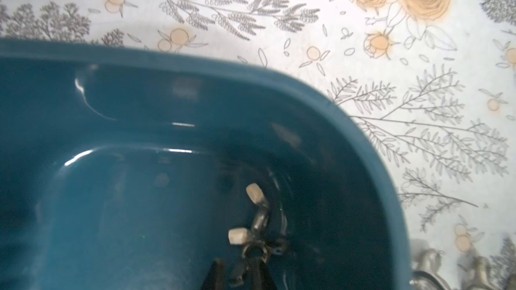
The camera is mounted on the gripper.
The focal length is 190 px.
> The small silver metal wing nut at (258, 219) — left of the gripper or not?
no
> Quick one: depth of the small silver metal wing nut at (258, 219)? Report lengths in centimetres.
roughly 10.8 cm
> wrist view, fingers at the small silver metal wing nut at (258, 219), up or down?
up
